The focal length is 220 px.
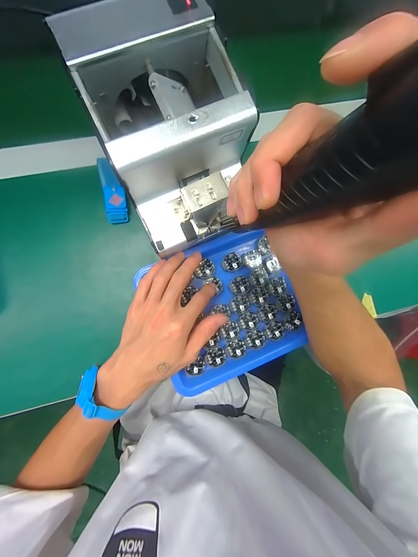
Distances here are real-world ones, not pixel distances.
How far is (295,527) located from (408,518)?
0.085 m

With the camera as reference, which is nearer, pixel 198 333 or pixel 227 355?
pixel 198 333

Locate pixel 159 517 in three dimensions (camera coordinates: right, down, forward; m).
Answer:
(-0.045, 0.216, 0.202)

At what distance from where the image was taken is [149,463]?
0.880 ft

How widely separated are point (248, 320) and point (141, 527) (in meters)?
0.224

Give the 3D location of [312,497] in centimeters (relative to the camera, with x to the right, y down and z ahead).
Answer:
(9.5, 20.1, 20.5)

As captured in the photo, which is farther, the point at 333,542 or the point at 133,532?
the point at 133,532

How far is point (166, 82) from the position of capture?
0.620ft

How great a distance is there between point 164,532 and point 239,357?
0.173 m

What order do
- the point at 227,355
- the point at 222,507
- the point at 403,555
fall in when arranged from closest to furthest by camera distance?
the point at 403,555 → the point at 222,507 → the point at 227,355

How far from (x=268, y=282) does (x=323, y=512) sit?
22.8 centimetres

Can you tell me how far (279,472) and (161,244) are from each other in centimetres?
26.9

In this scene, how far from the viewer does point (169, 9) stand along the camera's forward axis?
0.561 ft

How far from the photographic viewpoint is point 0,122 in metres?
0.960

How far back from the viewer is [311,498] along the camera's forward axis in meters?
0.205

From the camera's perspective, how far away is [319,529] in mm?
182

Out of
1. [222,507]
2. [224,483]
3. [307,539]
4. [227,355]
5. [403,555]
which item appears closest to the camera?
[403,555]

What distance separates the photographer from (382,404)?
9.01 inches

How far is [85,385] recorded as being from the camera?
0.241 m

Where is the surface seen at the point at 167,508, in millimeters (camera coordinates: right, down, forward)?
(-39, 213, 208)

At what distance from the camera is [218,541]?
185 millimetres

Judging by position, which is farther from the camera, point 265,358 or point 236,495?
point 265,358

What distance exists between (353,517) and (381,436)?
0.226 ft
